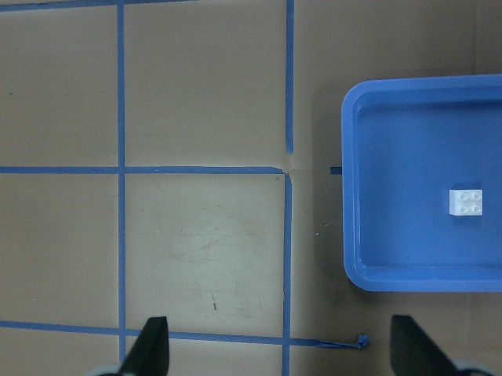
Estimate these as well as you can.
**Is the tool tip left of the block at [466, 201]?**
Yes

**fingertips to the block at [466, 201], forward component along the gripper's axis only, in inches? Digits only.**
11.7

